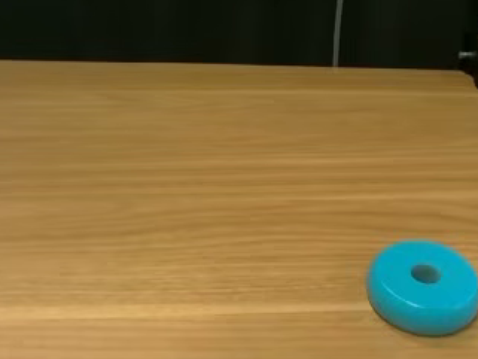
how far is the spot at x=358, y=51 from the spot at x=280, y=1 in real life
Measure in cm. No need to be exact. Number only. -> 11
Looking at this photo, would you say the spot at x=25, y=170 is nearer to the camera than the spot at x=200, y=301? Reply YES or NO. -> NO.
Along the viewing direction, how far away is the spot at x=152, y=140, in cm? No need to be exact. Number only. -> 47
